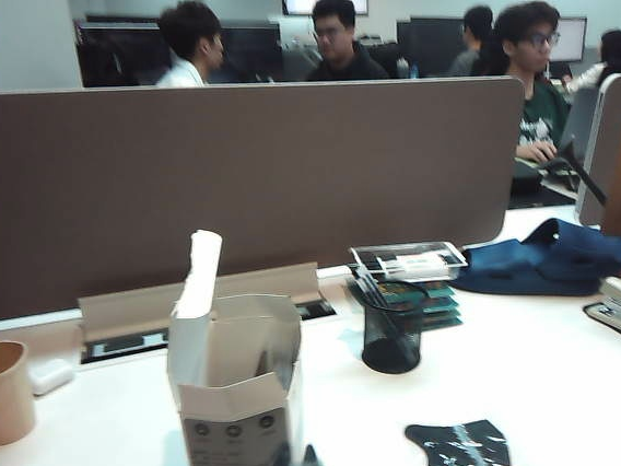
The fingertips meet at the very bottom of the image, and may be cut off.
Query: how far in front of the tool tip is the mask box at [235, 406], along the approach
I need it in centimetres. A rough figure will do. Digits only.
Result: 19
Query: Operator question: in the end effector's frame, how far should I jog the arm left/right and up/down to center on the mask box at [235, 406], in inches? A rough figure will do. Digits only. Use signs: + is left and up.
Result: [3, -7]
